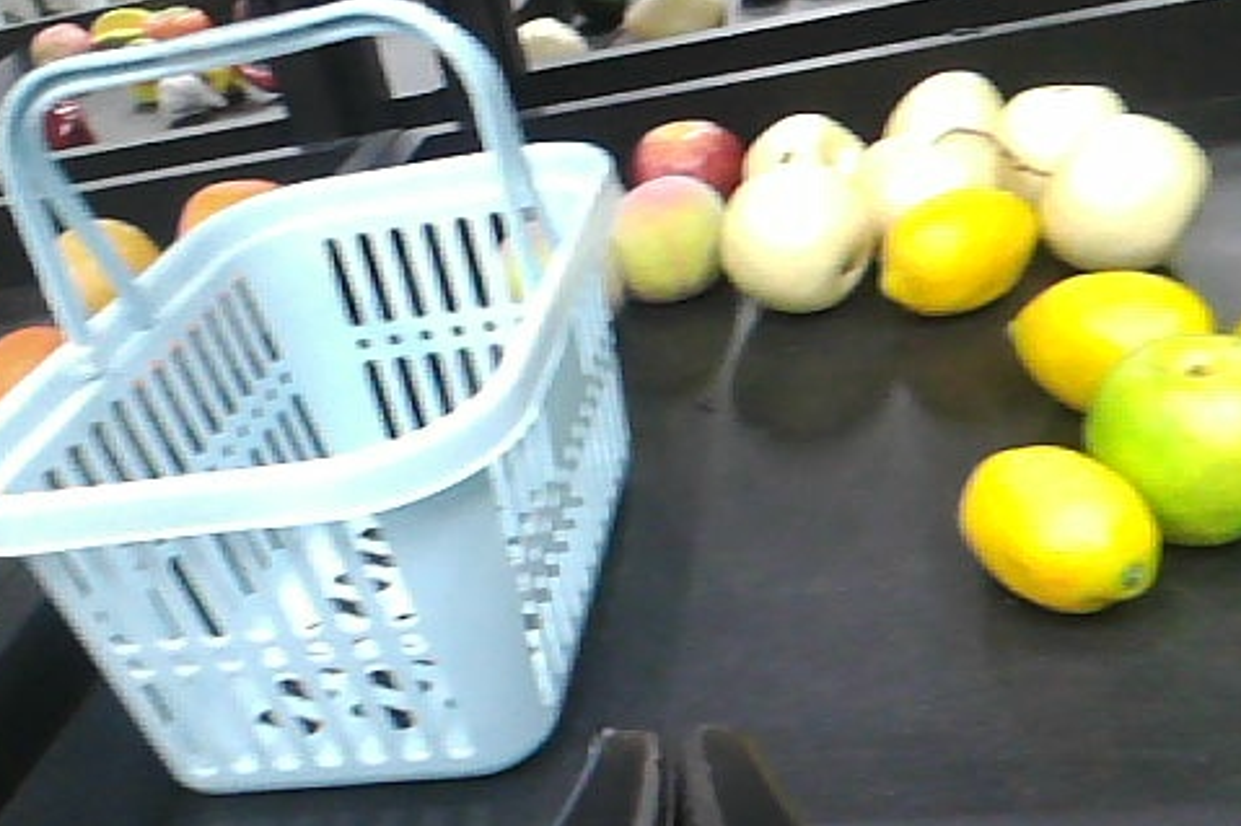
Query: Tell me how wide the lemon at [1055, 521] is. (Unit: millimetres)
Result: ~56 millimetres
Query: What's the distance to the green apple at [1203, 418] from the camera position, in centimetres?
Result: ~46.0 centimetres
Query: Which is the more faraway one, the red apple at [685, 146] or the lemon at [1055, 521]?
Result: the red apple
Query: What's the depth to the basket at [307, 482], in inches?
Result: ~14.3 inches
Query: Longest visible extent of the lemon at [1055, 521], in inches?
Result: ~3.1 inches
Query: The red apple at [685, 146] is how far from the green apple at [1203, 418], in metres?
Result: ~0.454 metres
